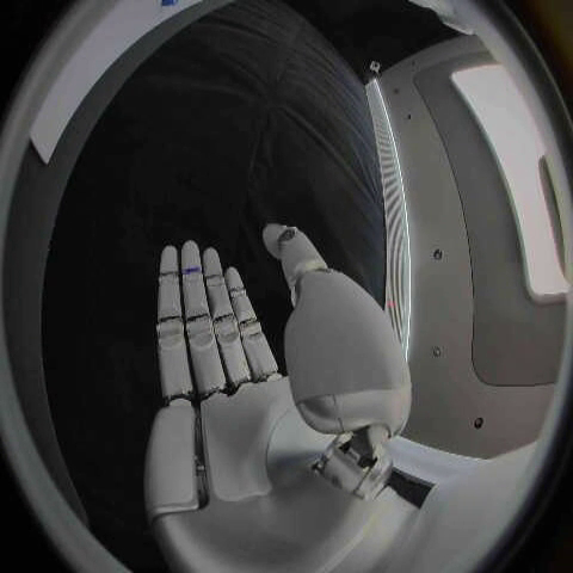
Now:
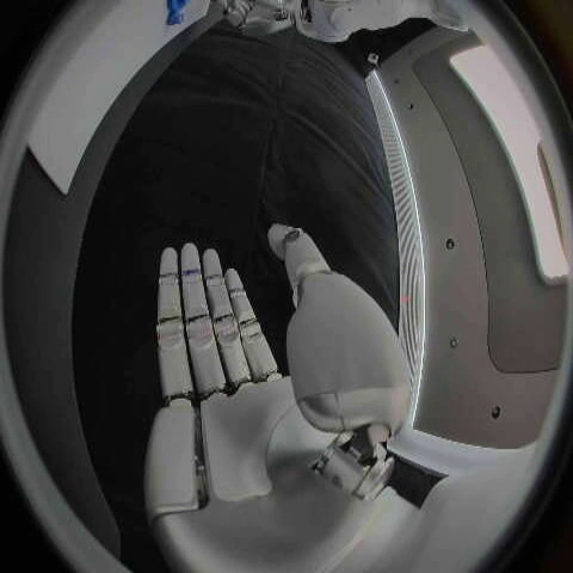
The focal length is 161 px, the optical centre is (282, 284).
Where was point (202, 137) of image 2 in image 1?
[194, 125]
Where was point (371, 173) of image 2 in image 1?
[364, 179]
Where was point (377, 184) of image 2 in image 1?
[369, 190]
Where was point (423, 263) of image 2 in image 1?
[409, 271]
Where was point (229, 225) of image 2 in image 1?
[215, 216]
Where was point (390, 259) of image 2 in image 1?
[378, 266]
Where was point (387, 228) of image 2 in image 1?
[377, 235]
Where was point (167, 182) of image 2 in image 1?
[155, 167]
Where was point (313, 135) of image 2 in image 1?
[307, 134]
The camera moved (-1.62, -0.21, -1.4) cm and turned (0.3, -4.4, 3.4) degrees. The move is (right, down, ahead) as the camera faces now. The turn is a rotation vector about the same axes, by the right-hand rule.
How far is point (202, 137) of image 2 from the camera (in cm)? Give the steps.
Same point in image 1: (194, 125)
Lens distortion: too large to triangulate
Depth ≈ 51.2 cm
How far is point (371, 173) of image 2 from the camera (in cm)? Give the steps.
Same point in image 1: (364, 179)
Lens distortion: too large to triangulate
Depth ≈ 111.5 cm
